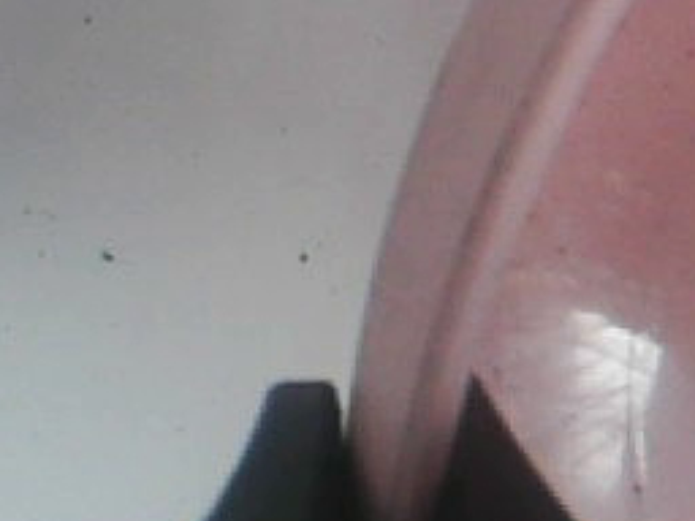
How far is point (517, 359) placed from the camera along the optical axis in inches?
4.60

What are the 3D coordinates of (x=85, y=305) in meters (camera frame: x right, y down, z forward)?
(-0.039, 0.006, 0.202)

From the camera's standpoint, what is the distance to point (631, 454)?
0.128 metres

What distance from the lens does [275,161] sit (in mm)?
209

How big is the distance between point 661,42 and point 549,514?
42 millimetres

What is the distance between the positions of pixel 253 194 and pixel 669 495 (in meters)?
0.096

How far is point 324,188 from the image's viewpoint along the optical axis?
0.215m

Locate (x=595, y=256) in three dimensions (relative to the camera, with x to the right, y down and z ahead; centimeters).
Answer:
(2.2, 0.0, 11.8)

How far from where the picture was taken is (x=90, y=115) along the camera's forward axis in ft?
0.632

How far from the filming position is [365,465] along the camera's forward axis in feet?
0.339

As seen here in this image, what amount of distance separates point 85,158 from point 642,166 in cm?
10.0

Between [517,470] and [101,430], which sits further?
[101,430]

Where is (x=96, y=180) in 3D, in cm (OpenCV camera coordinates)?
(-3.6, -1.2, 19.6)

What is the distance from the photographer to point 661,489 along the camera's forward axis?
13.0cm

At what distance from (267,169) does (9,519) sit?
65 mm

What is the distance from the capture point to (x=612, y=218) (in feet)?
0.387

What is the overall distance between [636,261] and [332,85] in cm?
9.7

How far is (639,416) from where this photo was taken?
0.127 metres

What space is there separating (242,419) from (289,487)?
0.409ft
